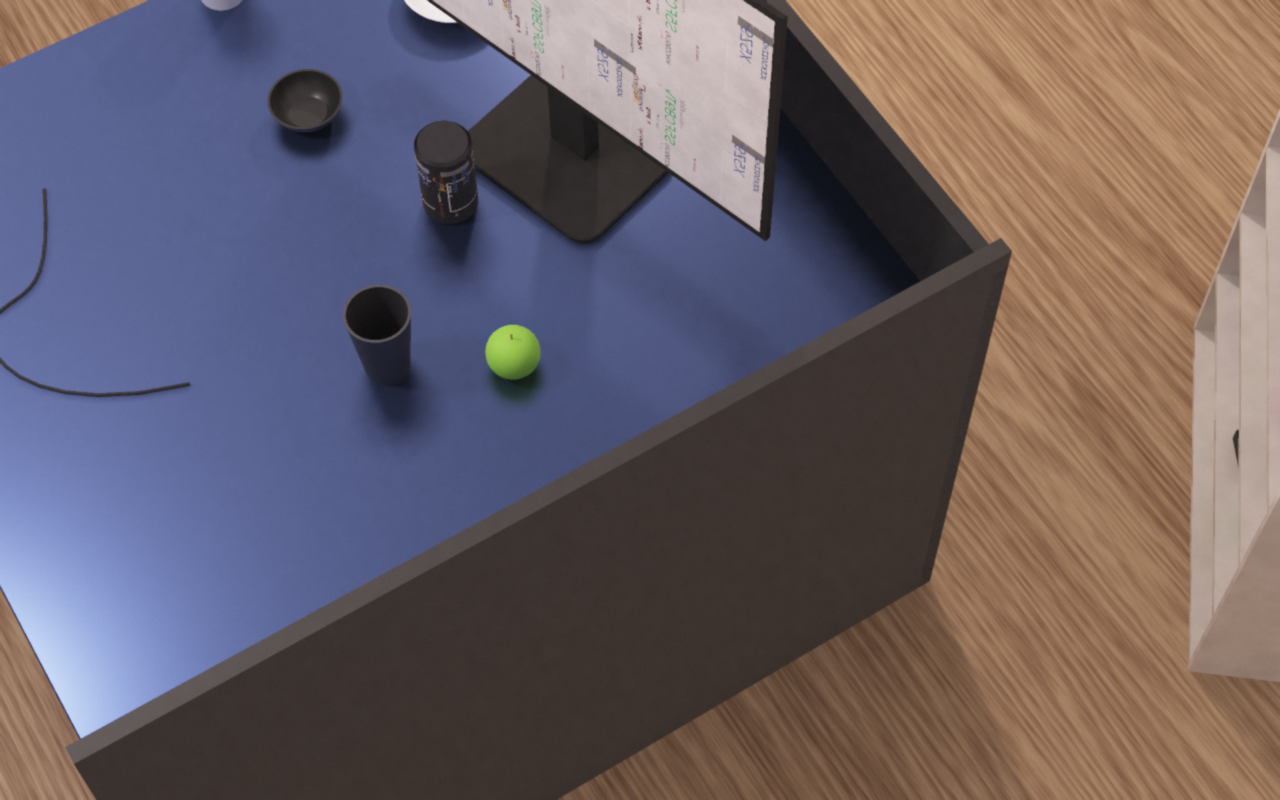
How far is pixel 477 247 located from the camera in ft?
8.669

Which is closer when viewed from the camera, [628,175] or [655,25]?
[655,25]

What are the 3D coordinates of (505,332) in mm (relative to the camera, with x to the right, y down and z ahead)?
(-150, -75, 2520)

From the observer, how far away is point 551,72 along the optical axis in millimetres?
2569

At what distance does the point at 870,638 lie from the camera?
10.145 ft

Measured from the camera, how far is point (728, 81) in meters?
2.310

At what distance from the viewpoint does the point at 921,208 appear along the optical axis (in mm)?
2517

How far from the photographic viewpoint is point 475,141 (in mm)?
2706

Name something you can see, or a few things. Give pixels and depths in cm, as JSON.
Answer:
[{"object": "can", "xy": [446, 172], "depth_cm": 256.3}]

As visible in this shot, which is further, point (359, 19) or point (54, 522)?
point (359, 19)

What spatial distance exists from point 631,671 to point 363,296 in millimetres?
601

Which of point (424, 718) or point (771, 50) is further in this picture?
point (424, 718)

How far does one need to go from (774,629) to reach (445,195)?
74.4 centimetres

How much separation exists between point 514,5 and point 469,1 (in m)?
0.090

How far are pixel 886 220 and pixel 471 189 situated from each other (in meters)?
0.483

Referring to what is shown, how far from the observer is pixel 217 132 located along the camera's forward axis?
8.946 feet

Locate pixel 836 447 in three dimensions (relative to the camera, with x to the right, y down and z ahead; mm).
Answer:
(224, 54, 2568)

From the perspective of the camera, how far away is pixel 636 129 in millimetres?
2521
